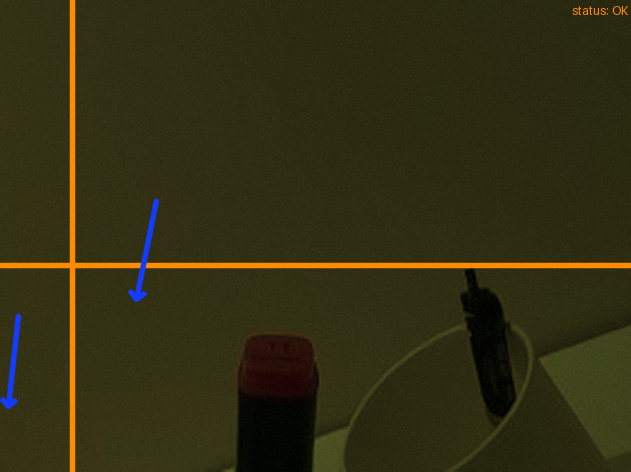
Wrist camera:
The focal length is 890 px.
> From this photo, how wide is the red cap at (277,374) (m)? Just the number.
0.013
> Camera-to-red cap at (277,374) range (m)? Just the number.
0.149
